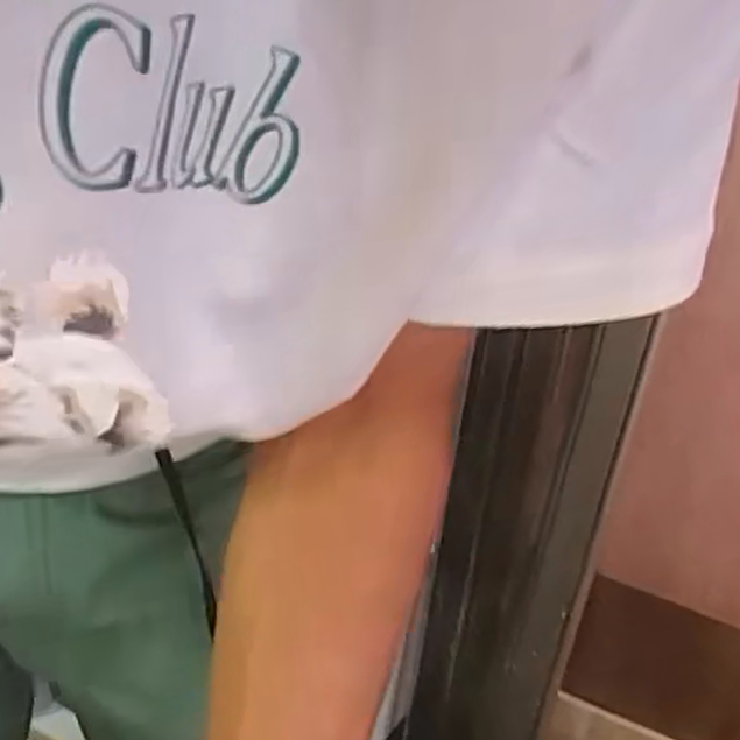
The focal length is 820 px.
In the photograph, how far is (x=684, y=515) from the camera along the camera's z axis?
778 millimetres

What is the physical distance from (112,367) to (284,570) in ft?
0.346

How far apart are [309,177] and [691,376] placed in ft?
2.090

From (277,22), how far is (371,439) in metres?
0.141

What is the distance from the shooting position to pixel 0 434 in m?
0.245

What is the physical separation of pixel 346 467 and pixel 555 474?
0.507m

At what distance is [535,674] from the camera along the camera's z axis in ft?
2.564

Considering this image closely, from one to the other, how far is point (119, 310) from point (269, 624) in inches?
5.13

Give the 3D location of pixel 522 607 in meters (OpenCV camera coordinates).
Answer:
(0.156, 0.244, 0.800)

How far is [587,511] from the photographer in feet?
2.395

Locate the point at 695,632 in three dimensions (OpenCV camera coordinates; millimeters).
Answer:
(379, 307, 895)

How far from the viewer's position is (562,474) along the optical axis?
0.751 metres

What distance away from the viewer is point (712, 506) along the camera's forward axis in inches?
29.77

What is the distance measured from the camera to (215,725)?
0.941 feet

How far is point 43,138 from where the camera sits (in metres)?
0.175

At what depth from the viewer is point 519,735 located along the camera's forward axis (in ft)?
2.647

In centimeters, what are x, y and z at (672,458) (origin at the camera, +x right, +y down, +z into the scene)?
(29.9, 9.0, 77.7)
